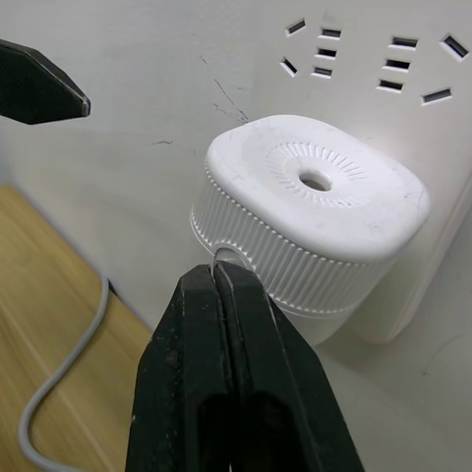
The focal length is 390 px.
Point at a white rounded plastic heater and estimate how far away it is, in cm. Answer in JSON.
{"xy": [315, 210], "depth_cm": 10.0}
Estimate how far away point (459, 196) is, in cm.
12.7
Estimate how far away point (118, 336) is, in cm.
35.9
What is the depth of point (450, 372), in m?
0.17
